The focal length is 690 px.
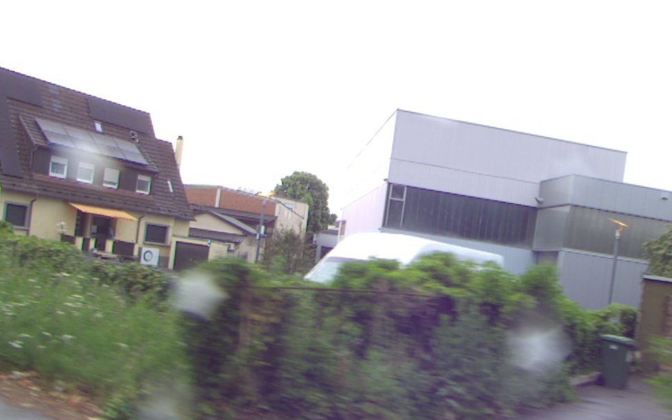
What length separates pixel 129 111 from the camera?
51573 millimetres

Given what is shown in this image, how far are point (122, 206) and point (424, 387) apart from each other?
137 ft

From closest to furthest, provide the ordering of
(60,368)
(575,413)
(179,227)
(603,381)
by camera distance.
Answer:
(60,368) < (575,413) < (603,381) < (179,227)

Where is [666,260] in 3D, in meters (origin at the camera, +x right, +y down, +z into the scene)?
(13.36, 1.91, 26.53)

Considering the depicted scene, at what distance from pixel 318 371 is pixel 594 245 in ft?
131

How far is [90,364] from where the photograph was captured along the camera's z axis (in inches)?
250

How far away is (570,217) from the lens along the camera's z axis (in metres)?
42.4

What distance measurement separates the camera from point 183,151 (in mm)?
55926

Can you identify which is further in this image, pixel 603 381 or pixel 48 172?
pixel 48 172

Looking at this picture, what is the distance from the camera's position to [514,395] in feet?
27.5

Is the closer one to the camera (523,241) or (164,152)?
(523,241)

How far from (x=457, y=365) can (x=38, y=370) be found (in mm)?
4434

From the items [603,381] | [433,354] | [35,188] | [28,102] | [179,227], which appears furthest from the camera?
[179,227]

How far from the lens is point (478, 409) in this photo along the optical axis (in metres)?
8.04

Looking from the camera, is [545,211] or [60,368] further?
[545,211]

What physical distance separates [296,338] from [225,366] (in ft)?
2.38

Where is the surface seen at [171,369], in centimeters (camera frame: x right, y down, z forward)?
(-158, 149, 674)

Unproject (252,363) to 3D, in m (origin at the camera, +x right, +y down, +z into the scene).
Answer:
(-0.64, 1.15, 5.37)

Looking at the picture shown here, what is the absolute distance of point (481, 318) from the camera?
29.0 feet

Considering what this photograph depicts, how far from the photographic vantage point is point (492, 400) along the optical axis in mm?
8322

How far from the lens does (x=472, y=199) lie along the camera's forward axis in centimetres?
4742

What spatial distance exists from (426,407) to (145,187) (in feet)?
148

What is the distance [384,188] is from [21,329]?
41.3 meters
